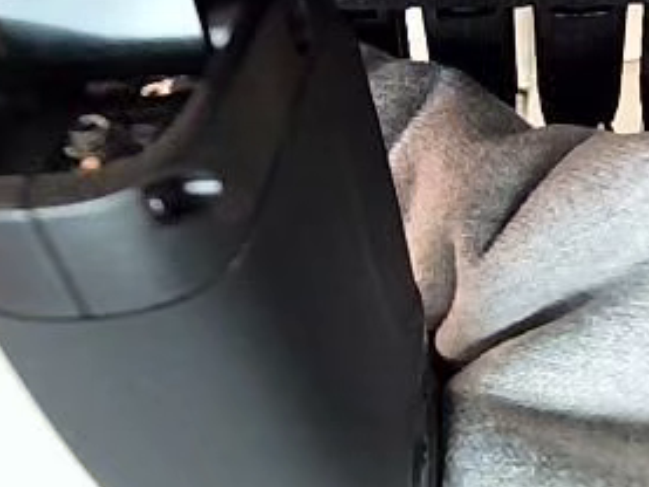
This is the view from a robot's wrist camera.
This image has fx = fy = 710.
Prompt: I need to know if the spot at (296,448) is closer than 0.1 m to the camera.
Response: yes

Prompt: Can you tell how far the spot at (310,448) is from the camera?
Response: roughly 0.072 m

Prompt: Estimate the true distance between the spot at (333,249) and the spot at (296,448).
Response: roughly 0.020 m

Prompt: Less than 0.03 m between the lens and the spot at (200,427)?
Response: no

